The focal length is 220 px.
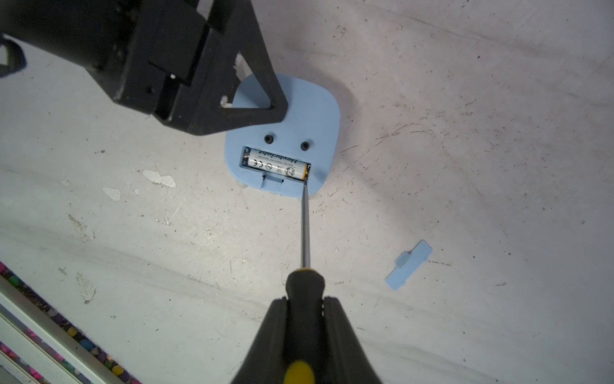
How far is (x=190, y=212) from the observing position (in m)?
0.217

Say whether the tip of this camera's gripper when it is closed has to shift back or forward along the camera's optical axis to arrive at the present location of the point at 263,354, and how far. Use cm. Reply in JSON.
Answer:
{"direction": "back", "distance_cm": 3.0}

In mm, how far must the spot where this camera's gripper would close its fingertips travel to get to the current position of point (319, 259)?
134

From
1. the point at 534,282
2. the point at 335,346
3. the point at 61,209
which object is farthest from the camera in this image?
the point at 534,282

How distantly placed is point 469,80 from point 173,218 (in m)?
0.323

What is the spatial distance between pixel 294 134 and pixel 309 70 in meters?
0.073

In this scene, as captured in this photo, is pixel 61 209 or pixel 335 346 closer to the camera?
pixel 335 346

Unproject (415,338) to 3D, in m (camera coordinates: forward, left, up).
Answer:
(0.239, -0.125, -0.156)

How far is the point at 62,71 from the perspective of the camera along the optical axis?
0.200 m

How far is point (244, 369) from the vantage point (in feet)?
0.200

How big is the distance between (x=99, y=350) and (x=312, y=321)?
12.43 inches

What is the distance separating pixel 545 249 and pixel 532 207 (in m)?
0.048

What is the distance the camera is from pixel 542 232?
23.3cm

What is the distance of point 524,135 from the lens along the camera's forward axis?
22.2cm

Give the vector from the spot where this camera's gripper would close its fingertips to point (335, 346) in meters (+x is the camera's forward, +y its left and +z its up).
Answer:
(-0.027, -0.010, 0.004)

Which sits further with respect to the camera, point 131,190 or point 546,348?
point 546,348

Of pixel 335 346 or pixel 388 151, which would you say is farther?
pixel 388 151

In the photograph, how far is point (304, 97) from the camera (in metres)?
0.173

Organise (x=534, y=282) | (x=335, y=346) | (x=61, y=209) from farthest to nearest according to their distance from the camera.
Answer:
1. (x=534, y=282)
2. (x=61, y=209)
3. (x=335, y=346)

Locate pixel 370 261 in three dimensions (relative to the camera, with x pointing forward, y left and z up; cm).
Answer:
(22.9, -7.1, -7.3)

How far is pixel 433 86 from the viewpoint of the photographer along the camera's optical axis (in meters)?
0.213

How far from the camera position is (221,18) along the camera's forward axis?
10.1cm

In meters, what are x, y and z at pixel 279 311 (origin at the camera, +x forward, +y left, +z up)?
(0.085, 0.009, -0.045)

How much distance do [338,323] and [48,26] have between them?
145mm

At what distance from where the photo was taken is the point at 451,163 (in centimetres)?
22.2

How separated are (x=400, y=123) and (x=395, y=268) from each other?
14.1cm

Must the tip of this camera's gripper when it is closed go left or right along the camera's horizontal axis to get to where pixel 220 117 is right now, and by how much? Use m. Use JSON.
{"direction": "left", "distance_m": 0.046}
